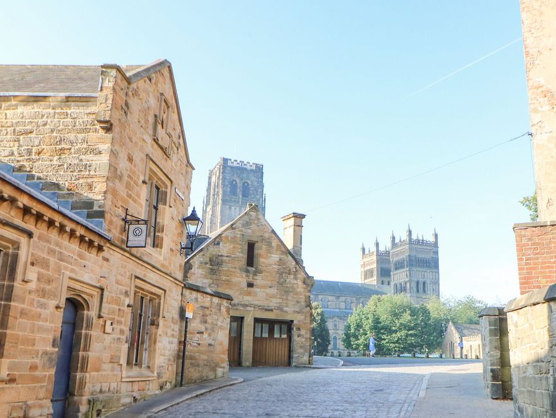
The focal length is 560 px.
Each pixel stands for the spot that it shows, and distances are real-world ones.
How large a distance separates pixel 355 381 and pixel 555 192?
29.7 feet

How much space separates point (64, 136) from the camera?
40.6 ft

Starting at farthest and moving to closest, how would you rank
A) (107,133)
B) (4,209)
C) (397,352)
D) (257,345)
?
(397,352)
(257,345)
(107,133)
(4,209)

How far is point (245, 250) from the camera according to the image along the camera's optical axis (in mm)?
28140

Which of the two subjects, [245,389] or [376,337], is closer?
[245,389]

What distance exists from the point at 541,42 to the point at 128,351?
1230 cm

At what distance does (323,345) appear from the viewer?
178ft

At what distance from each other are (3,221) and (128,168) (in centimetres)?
462

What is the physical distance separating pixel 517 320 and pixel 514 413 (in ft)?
6.11

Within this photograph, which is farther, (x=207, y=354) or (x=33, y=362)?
(x=207, y=354)

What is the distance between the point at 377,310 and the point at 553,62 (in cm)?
5737

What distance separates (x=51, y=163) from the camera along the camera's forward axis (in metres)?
12.4

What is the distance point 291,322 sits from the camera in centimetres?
2837

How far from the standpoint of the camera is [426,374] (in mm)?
20251

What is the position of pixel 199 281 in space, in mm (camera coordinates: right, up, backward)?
(-3592, -3418, -26403)

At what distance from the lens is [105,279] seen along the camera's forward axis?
11.8 m

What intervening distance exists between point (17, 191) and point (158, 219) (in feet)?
21.9

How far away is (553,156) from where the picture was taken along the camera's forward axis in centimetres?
1203

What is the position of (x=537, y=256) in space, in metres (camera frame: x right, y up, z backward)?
(4.48, -0.82, -9.18)

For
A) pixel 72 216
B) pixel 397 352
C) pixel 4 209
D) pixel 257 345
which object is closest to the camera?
pixel 4 209

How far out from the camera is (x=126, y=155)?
12953mm

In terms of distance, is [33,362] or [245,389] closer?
[33,362]

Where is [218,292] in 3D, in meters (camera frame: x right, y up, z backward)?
(-2.03, -2.90, -19.58)
